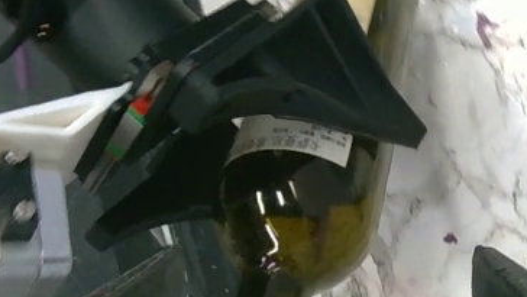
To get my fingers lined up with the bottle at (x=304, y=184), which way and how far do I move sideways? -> left 0.011 meters
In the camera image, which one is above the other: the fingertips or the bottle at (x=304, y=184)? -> the bottle at (x=304, y=184)
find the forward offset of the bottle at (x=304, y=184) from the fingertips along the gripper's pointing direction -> ~0.063 meters
